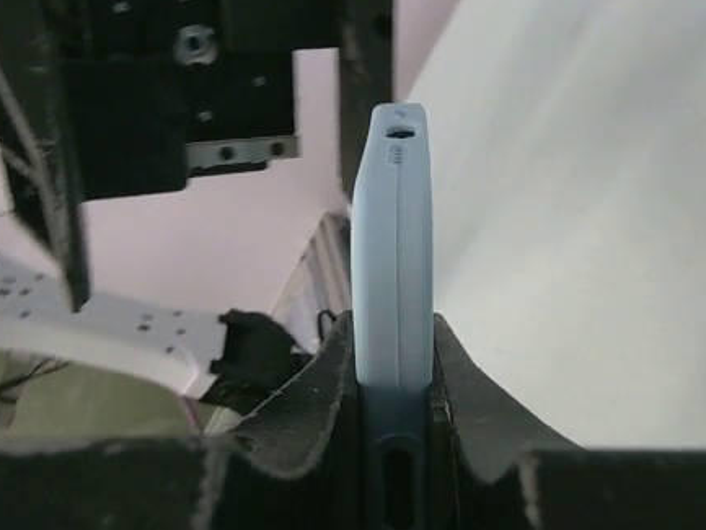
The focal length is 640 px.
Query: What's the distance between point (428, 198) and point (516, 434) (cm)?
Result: Roughly 4.3 cm.
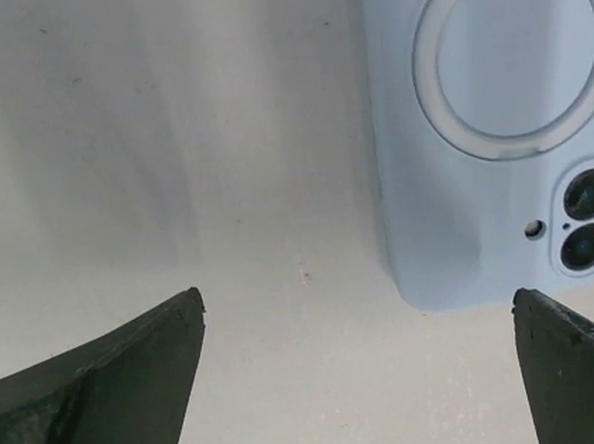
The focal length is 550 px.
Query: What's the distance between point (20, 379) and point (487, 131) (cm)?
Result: Roughly 12.4 cm.
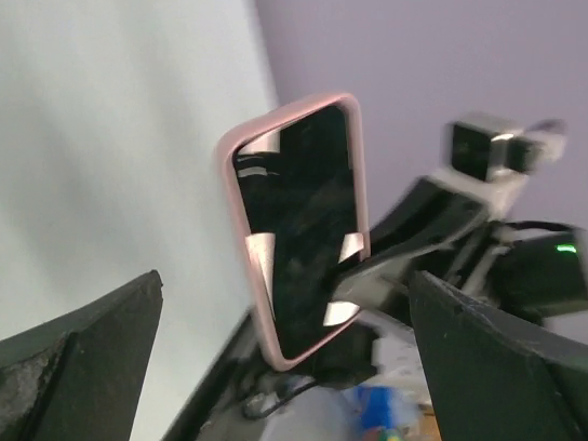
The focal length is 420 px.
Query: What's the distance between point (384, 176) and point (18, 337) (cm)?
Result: Roughly 71.6 cm.
